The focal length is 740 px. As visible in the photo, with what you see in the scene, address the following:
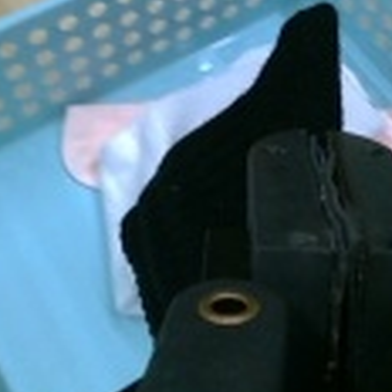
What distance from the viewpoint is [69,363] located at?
0.339 m

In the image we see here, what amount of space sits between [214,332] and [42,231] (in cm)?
30.6

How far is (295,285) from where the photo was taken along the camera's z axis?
0.081 metres

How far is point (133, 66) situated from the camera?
0.386 metres

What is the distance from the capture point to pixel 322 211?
89 mm

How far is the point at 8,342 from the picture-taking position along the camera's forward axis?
344 mm

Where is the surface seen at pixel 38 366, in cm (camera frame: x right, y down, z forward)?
(-6.9, 7.5, 33.9)

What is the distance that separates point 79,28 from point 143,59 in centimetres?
5.2

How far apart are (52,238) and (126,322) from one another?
0.056m

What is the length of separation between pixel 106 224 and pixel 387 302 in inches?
11.16

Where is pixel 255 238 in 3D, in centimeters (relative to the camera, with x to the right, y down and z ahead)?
(0.7, 0.5, 8.3)

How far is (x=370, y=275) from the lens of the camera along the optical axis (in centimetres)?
7.8

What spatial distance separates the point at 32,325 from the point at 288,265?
0.931 ft

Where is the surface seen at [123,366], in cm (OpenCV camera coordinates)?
(-3.2, 7.6, 33.8)

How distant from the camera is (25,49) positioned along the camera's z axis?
0.334 meters

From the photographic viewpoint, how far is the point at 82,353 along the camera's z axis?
13.42 inches

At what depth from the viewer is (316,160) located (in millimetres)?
108
